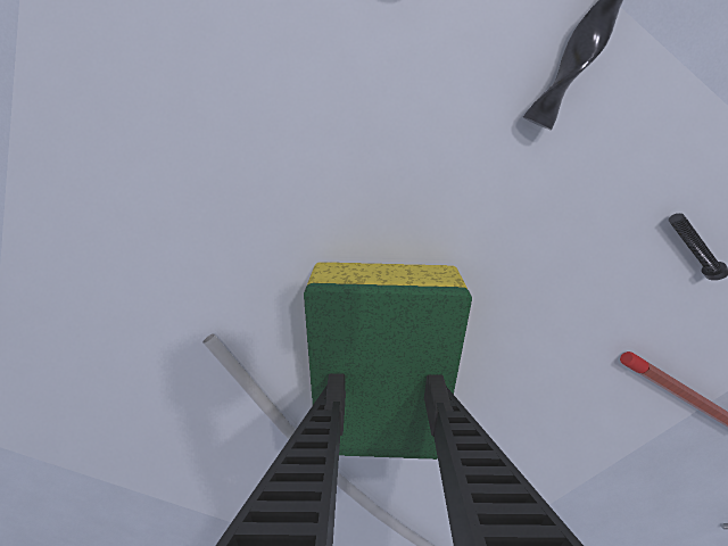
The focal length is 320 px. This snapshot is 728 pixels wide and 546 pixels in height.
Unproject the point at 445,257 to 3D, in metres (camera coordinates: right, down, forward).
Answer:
(0.036, -0.007, 0.143)

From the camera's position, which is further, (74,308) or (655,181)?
(74,308)

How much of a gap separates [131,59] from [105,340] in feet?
0.448

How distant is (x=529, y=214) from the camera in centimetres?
13.3

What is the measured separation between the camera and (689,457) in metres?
0.201

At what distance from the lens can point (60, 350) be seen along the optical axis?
0.175m

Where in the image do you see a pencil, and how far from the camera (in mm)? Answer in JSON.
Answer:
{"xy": [673, 387], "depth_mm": 164}

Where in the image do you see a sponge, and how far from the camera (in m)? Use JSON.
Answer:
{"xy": [385, 348], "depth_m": 0.133}

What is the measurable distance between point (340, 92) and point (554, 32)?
0.239 feet

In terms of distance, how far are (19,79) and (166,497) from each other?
0.865 feet

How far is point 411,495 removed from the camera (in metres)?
0.225

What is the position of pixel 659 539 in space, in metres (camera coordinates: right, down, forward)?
(0.224, 0.202, 0.244)

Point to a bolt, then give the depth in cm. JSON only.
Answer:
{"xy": [698, 248], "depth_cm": 13.1}

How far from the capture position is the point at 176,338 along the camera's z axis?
0.168 metres

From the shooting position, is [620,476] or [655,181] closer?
[655,181]

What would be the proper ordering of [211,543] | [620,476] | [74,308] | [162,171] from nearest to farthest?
1. [162,171]
2. [74,308]
3. [620,476]
4. [211,543]

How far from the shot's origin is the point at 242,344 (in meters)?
0.169

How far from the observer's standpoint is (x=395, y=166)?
0.126 metres

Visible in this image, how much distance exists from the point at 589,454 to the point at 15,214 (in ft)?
1.076

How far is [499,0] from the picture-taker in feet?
0.336
